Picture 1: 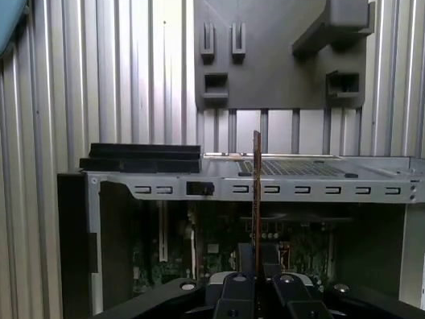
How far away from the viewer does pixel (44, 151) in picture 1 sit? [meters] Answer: 0.399 meters
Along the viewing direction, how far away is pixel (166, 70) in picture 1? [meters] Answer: 0.385 meters
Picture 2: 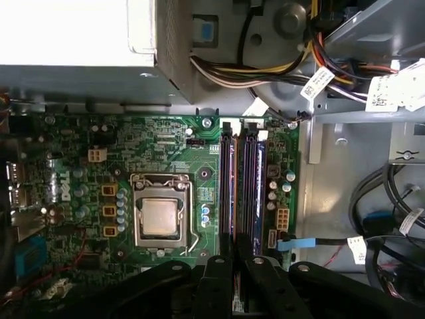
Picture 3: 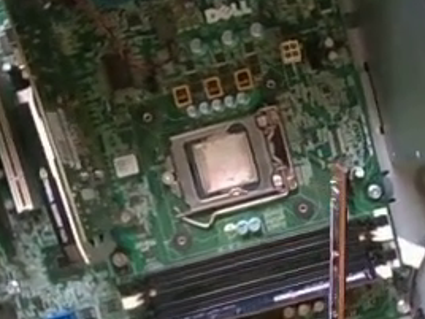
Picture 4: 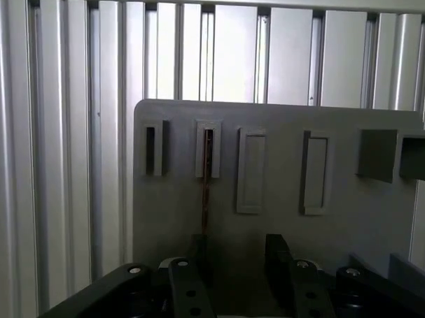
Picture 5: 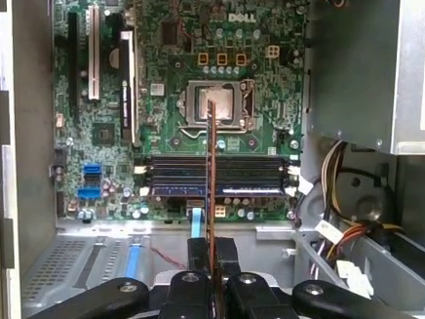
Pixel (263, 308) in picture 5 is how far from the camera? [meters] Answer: 0.103 meters
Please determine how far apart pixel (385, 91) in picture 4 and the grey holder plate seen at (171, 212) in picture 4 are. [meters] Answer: 0.178 meters
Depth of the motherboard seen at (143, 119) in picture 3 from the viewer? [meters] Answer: 0.377 meters
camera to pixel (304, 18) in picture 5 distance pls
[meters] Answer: 0.374 meters
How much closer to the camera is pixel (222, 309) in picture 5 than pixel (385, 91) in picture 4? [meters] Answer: 0.069 meters
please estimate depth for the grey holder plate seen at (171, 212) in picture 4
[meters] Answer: 0.196 meters
